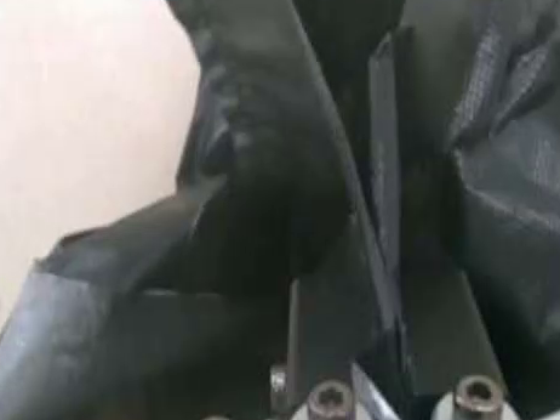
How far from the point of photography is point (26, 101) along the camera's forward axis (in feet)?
1.372

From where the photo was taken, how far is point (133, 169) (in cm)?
38.6

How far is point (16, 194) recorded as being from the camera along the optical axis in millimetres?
439

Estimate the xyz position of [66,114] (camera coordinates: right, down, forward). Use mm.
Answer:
(-141, -47, 403)

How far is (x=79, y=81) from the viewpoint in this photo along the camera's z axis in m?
0.392

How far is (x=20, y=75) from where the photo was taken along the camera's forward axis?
417 millimetres

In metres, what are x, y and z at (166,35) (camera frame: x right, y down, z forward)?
(-0.066, -0.077, 0.358)

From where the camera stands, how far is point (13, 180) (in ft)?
1.435

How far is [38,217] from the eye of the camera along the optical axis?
434 mm

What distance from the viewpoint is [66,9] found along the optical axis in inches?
15.22

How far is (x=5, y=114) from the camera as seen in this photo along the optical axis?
16.93 inches
